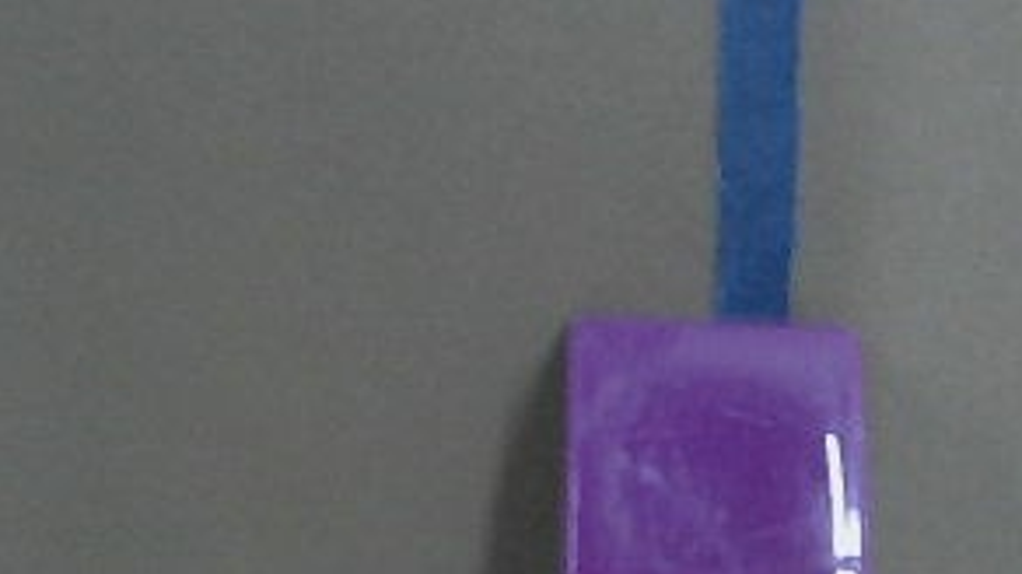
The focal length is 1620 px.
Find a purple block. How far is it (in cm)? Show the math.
Position in the image: (715, 453)
Edge pixels: (568, 497), (866, 497)
Size in the image = 866 - 568 = 298 px
Actual size: about 3.1 cm
Depth = focal length * actual size / size in the image = 1620 * 3.1 / 298 = 16.9 cm
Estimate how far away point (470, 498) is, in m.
0.194
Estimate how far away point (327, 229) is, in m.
0.193
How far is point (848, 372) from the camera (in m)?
0.173
